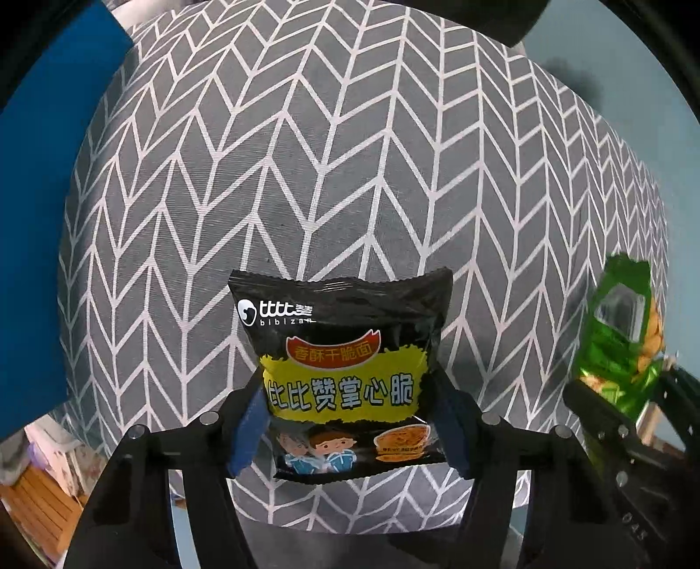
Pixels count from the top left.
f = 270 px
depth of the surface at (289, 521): 13.3cm
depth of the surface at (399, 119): 11.4cm
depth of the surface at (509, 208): 12.6cm
